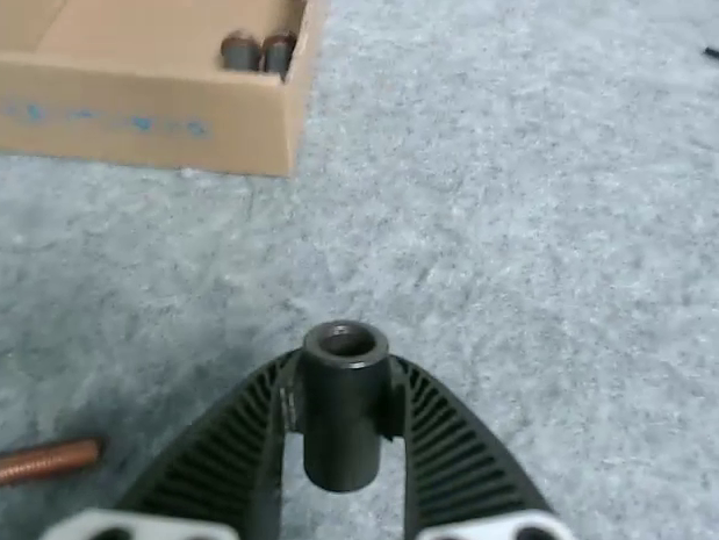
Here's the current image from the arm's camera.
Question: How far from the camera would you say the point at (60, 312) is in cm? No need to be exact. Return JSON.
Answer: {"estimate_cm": 20}

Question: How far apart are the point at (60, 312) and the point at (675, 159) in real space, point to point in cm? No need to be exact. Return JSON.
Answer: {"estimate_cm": 28}

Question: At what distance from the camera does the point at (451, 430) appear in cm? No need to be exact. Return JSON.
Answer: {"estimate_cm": 10}

